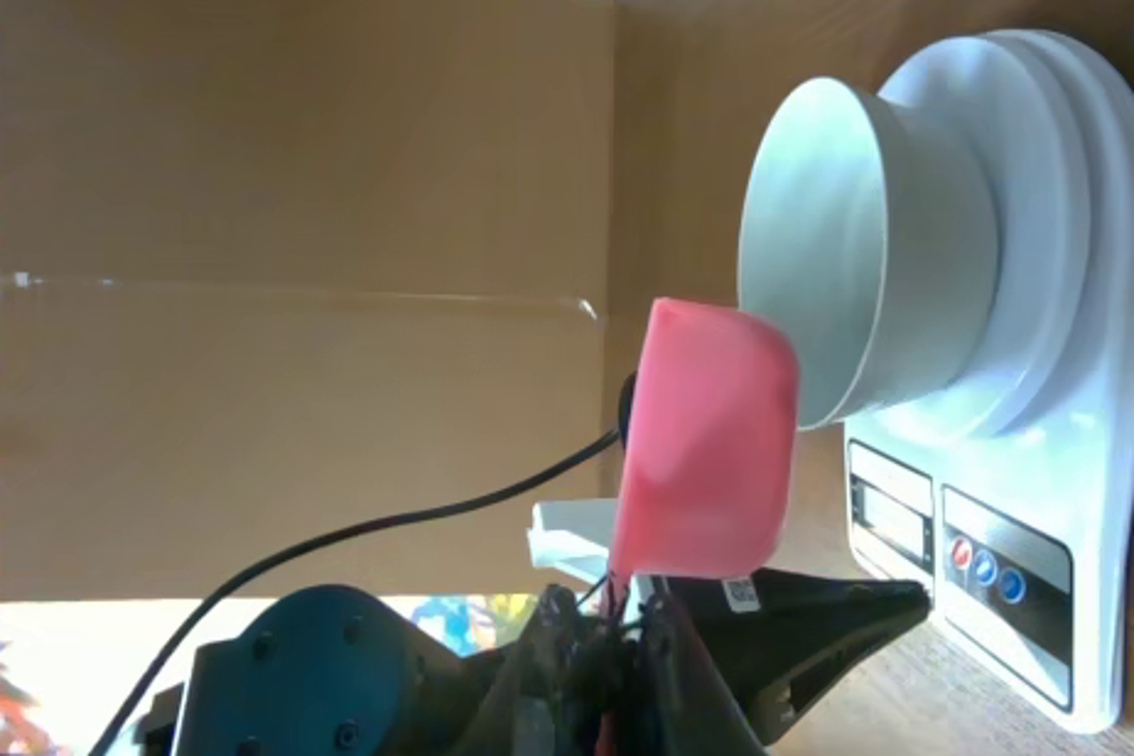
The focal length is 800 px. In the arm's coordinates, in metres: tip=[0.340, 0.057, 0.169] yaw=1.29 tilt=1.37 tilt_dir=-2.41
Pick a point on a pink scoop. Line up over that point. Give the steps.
Pink scoop: at (713, 425)
Spot straight below the gripper: right of the image
Error right in the image ≈ -0.003 m
Error up in the image ≈ 0.024 m
Image right, in the arm's axes = (cos(yaw), sin(yaw)) = (cos(1.29), sin(1.29)) = (0.277, 0.961)
Image up, in the arm's axes = (-sin(yaw), cos(yaw)) = (-0.961, 0.277)
Move = error right · image right + error up · image up = -0.003 · (0.277, 0.961) + 0.024 · (-0.961, 0.277) = (-0.024, 0.004) m
New position = tip + move = (0.340, 0.057) + (-0.024, 0.004) = (0.316, 0.061) m
Length of the move = √((-0.024)² + 0.004²) = 0.024 m
Already lined up (within 0.02 m)? 0.024 ≥ 0.02, so no
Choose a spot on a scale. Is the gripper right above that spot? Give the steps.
Scale: at (990, 465)
Spot straight below the gripper: right of the image
Error right in the image ≈ -0.143 m
Error up in the image ≈ 0.013 m
Image right, in the arm's axes = (cos(yaw), sin(yaw)) = (cos(1.29), sin(1.29)) = (0.277, 0.961)
Image up, in the arm's axes = (-sin(yaw), cos(yaw)) = (-0.961, 0.277)
Move = error right · image right + error up · image up = -0.143 · (0.277, 0.961) + 0.013 · (-0.961, 0.277) = (-0.052, -0.134) m
New position = tip + move = (0.340, 0.057) + (-0.052, -0.134) = (0.288, -0.077) m
Length of the move = √((-0.052)² + (-0.134)²) = 0.144 m
Lined up (within 0.02 m)? 0.144 ≥ 0.02, so no
